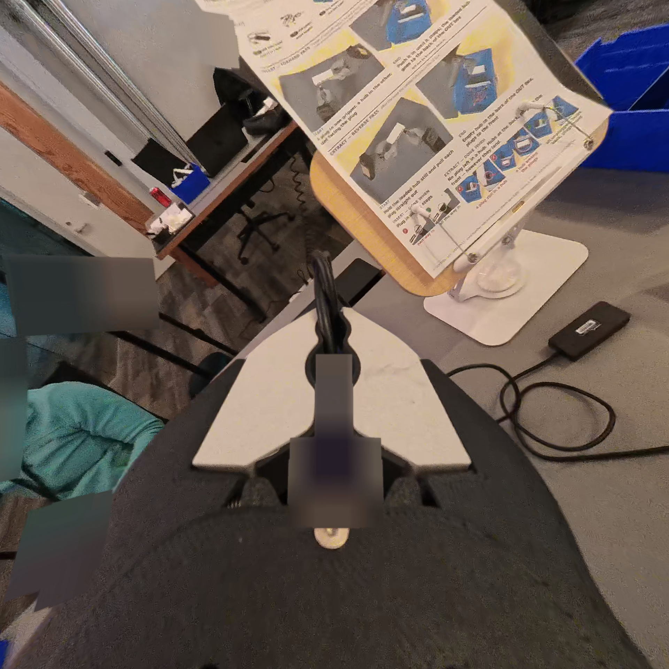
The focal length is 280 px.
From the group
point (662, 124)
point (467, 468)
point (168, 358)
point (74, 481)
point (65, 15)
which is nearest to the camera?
point (467, 468)

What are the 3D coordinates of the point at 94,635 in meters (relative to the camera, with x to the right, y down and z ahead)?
(-0.033, 0.041, 0.038)

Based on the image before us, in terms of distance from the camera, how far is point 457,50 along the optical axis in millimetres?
339

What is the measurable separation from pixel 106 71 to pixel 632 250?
15.081 ft

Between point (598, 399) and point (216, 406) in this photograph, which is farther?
point (598, 399)

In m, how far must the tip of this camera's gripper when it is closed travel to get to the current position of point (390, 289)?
0.48

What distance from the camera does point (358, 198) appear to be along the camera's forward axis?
1.116ft

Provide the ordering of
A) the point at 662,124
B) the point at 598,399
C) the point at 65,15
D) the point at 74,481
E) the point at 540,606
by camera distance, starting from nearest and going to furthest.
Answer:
the point at 540,606, the point at 598,399, the point at 662,124, the point at 74,481, the point at 65,15

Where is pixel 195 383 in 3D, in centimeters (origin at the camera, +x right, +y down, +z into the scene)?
(-98.5, 34.5, 199.2)

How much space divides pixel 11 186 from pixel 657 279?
443.2 centimetres

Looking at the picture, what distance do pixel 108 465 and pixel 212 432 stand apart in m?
1.14

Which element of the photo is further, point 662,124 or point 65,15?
point 65,15

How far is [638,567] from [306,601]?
1.376ft

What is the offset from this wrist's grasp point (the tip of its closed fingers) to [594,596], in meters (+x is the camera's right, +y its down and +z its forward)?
(0.042, 0.052, -0.098)

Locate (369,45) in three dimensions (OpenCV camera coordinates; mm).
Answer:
(43, -356, 345)

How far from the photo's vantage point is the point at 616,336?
0.37m

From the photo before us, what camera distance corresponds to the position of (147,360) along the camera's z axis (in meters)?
2.75

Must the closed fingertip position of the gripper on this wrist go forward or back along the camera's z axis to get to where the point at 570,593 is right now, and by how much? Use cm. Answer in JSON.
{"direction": "back", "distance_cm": 9.8}

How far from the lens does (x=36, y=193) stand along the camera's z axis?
2802 millimetres

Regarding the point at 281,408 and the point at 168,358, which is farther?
the point at 168,358

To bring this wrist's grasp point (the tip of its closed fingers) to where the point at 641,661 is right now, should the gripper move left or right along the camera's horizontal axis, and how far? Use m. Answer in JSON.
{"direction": "right", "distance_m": 0.044}

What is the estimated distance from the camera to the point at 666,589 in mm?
257

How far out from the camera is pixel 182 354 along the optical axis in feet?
8.16

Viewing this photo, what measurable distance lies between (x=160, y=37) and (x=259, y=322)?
11.513 ft

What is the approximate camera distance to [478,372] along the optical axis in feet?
1.42

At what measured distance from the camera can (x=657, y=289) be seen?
1.226 feet

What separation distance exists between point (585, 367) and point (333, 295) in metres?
0.42
